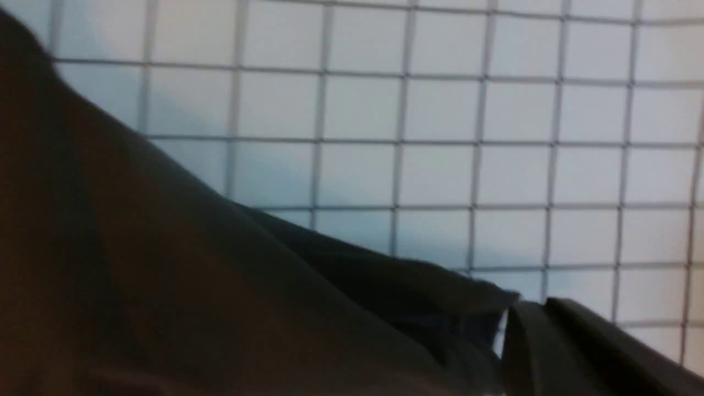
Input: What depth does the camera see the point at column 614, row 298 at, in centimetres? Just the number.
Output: 29.7
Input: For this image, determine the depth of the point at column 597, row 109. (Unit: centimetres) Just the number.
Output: 29.1
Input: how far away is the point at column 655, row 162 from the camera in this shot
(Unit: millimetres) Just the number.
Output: 297
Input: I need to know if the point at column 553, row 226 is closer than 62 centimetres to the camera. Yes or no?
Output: Yes
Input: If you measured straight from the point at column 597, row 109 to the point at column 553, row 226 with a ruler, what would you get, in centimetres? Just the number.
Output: 7.3
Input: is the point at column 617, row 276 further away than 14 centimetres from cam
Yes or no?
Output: Yes
